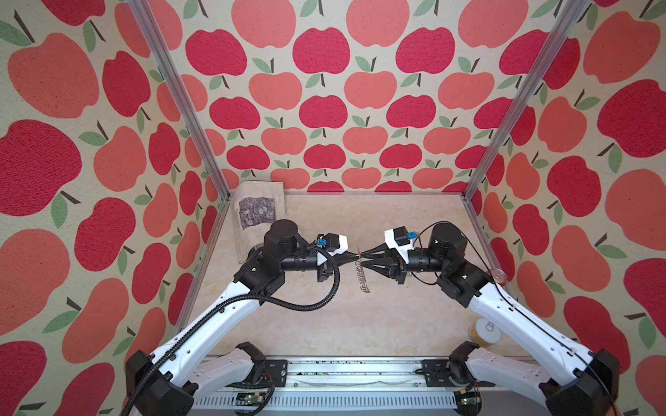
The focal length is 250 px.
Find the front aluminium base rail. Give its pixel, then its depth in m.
(293, 387), 0.734 m
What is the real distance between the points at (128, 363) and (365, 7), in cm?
101.5
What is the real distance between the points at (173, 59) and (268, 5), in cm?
36.1
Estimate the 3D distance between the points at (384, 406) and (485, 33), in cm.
115.0
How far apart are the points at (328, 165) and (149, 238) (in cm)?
73.2
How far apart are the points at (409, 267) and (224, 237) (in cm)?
81.0
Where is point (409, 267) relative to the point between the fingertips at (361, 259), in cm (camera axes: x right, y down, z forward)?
10.7, 1.2, -3.7
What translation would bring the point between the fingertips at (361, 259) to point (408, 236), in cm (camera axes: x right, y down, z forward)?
8.8, -6.3, -9.1
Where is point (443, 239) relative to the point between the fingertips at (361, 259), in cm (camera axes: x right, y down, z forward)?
15.9, -5.7, -10.1
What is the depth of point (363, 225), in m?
1.12
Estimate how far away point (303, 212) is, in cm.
117.2
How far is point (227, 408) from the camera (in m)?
0.71
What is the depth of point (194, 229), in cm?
102.6
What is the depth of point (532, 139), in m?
0.87
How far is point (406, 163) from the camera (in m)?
1.16
